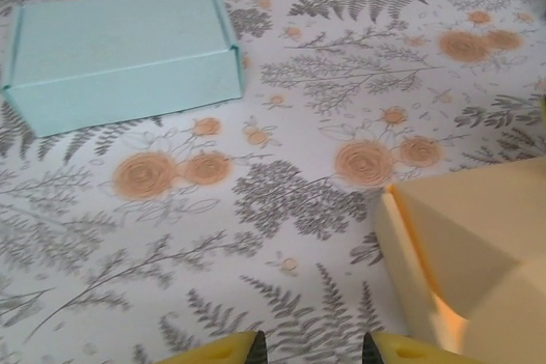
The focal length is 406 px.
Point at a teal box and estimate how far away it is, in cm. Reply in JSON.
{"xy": [117, 52], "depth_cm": 27.5}
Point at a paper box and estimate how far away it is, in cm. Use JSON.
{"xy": [512, 265], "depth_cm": 12.7}
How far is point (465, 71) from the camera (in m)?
0.340
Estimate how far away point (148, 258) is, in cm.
23.2
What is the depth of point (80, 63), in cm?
26.7
